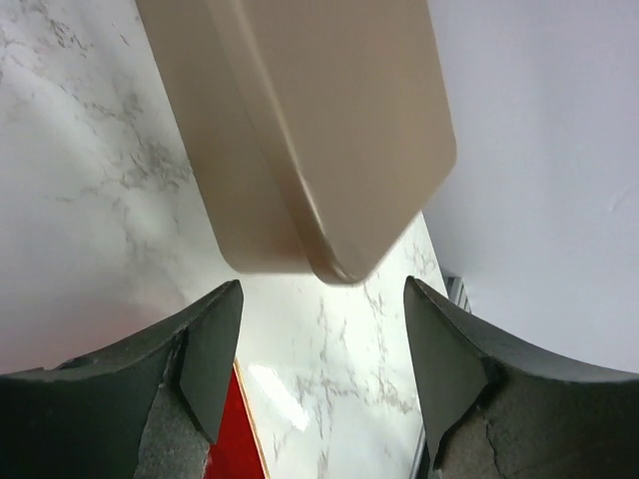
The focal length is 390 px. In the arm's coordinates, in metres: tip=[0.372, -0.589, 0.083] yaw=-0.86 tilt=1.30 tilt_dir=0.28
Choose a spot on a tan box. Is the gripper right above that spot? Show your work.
Tan box: at (310, 104)
Where the gripper would land: (206, 294)
Error right in the image ≈ -0.016 m (measured parallel to the ground, though from here the point appears right of the landing spot)
Error up in the image ≈ 0.068 m
Image right, in the arm's axes = (cos(yaw), sin(yaw)) = (cos(-0.86), sin(-0.86)) = (0.652, -0.758)
Image up, in the arm's axes = (-sin(yaw), cos(yaw)) = (0.758, 0.652)
Move = error right × image right + error up × image up = -0.016 × (0.652, -0.758) + 0.068 × (0.758, 0.652) = (0.041, 0.056) m
Target = tip + move = (0.372, -0.589) + (0.041, 0.056) = (0.413, -0.533) m
Length of the move = √(0.041² + 0.056²) = 0.069 m
Lined up (within 0.02 m)? 0.069 ≥ 0.02, so no
